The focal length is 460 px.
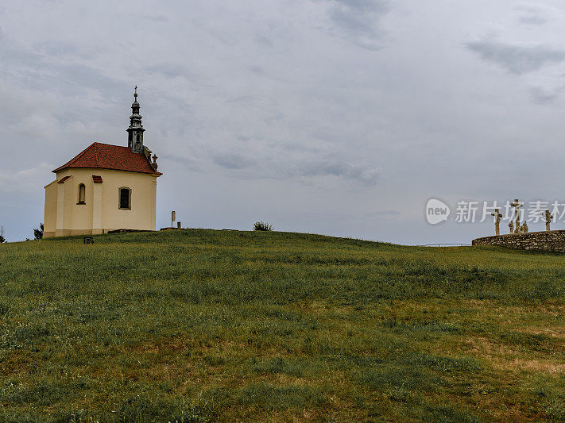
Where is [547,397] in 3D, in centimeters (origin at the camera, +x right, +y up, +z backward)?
(467, -328, -809)

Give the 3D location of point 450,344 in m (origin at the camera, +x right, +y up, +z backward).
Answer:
(4.20, -3.34, -11.48)

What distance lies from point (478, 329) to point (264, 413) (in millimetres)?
8093

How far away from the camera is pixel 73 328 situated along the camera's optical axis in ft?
39.5

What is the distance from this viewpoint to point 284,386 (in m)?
8.37

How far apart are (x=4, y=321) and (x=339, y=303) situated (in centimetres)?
1027

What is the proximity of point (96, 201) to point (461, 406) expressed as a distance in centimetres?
4018

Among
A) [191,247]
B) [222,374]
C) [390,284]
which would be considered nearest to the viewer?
[222,374]

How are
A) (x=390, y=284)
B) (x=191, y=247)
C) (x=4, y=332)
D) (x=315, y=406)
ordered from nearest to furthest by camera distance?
1. (x=315, y=406)
2. (x=4, y=332)
3. (x=390, y=284)
4. (x=191, y=247)

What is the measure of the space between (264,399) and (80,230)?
1556 inches

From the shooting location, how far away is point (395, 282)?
19.0 meters

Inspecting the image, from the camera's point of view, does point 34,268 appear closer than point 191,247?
Yes

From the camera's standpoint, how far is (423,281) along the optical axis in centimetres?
1941

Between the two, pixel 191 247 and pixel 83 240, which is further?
pixel 83 240

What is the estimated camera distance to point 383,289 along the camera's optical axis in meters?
17.8

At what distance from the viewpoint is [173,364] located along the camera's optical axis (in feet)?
32.2

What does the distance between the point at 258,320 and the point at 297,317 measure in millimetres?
1249

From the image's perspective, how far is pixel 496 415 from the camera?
24.5 feet

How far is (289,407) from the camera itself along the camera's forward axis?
300 inches

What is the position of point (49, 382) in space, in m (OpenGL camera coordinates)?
(-4.44, -3.28, -8.79)

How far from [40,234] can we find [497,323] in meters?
60.6

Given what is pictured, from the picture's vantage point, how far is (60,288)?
57.4ft

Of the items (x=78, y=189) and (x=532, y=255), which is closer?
(x=532, y=255)
